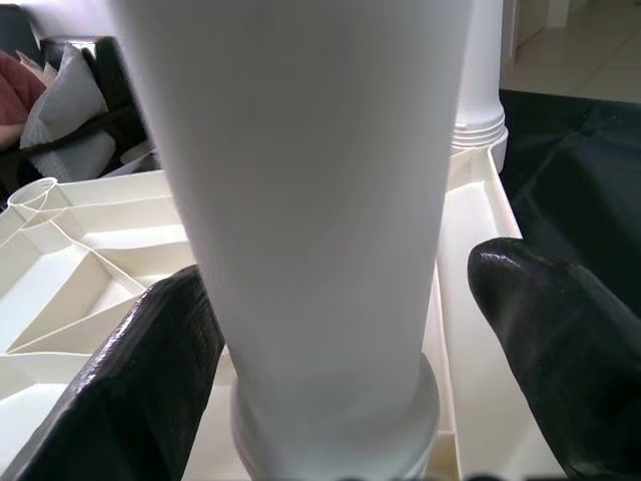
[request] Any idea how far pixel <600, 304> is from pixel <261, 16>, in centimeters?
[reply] approximately 6.5 cm
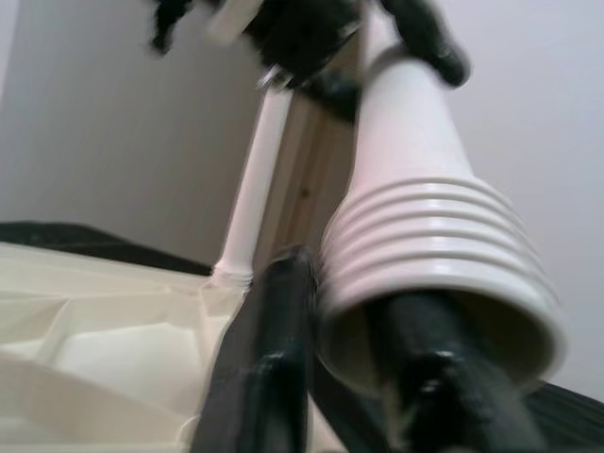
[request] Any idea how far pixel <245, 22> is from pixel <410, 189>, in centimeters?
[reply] approximately 11.9 cm
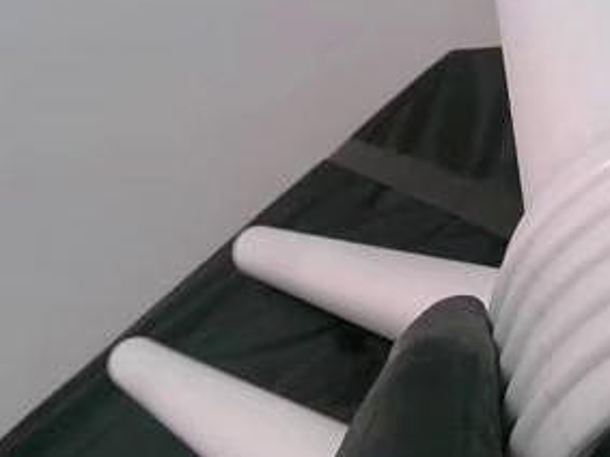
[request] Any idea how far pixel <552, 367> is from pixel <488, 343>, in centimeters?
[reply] approximately 0.7 cm
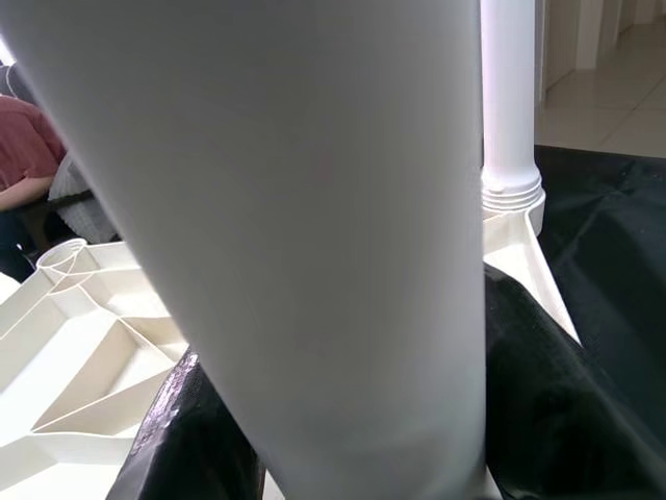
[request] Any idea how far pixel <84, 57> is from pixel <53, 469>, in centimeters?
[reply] approximately 27.5 cm
